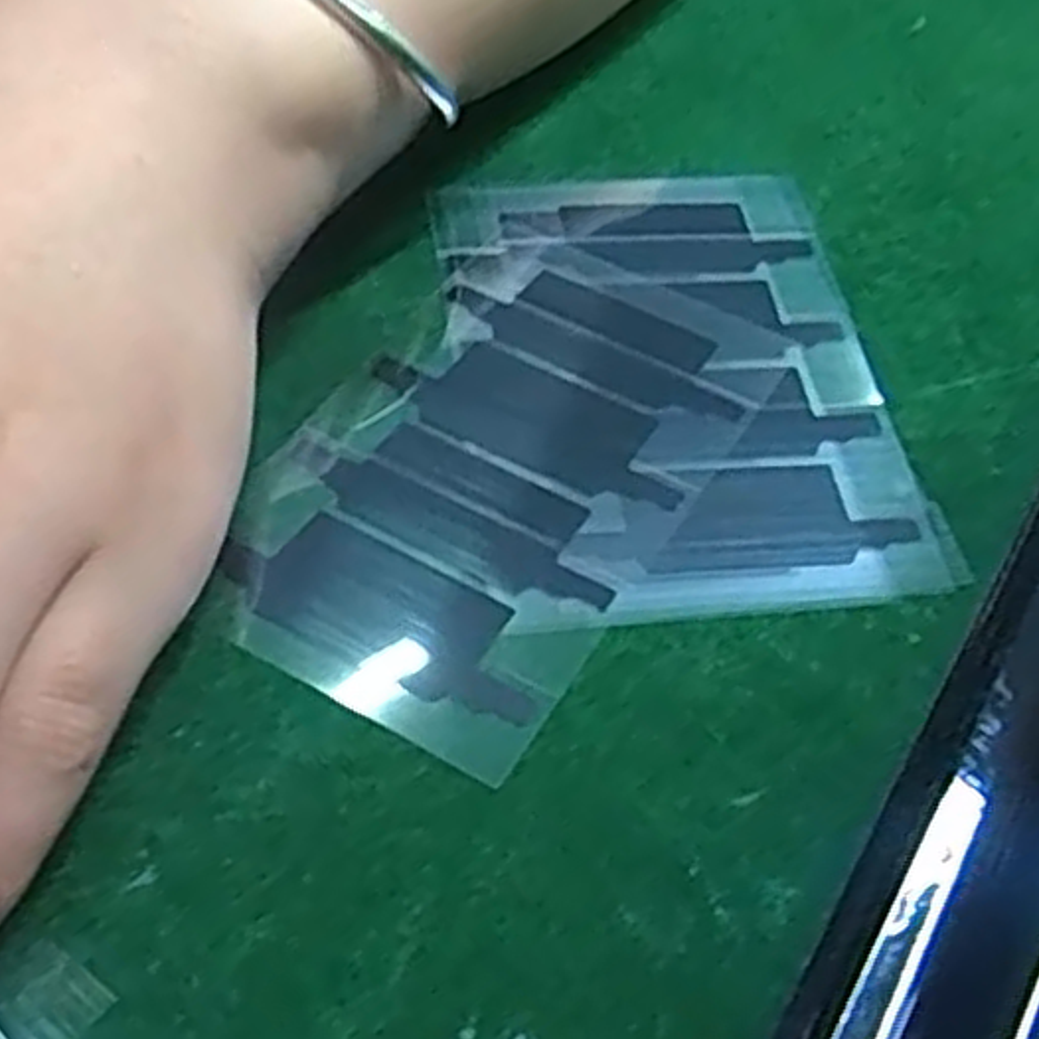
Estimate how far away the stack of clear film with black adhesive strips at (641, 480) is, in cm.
19.1
